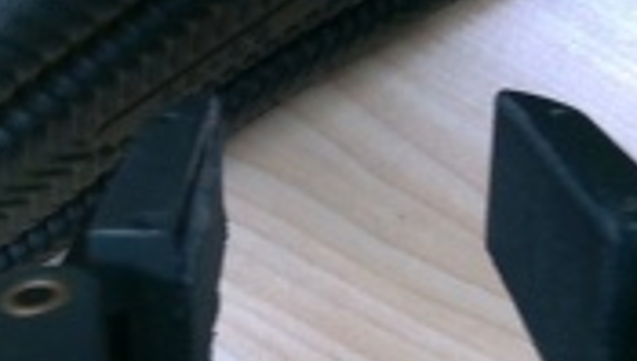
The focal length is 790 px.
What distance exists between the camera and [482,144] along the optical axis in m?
0.21

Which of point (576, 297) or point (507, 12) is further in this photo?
point (507, 12)

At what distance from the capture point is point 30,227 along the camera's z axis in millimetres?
183

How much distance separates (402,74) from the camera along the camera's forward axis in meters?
0.21

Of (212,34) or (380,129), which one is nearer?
(212,34)

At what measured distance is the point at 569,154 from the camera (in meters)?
0.09

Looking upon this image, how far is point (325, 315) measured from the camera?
206 millimetres

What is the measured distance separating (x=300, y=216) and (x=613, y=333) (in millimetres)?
137

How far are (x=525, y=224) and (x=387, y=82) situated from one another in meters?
0.12

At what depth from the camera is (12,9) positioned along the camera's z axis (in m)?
0.12

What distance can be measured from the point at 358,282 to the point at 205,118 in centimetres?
11.6

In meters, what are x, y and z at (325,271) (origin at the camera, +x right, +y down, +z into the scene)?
(0.002, 0.023, 0.207)

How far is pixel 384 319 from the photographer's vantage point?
0.675 feet

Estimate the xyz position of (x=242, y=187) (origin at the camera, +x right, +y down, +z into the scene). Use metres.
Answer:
(-0.020, 0.002, 0.210)

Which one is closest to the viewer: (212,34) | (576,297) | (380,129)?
(576,297)

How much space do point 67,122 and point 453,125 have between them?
10.6 centimetres

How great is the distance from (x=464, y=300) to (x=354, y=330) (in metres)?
0.03

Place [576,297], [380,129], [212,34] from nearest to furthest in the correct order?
[576,297], [212,34], [380,129]

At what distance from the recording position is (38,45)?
0.416 feet

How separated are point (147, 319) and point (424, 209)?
14.0 centimetres

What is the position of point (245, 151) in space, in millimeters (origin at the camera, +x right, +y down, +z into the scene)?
(-19, -8, 211)

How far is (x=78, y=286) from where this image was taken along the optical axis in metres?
0.07
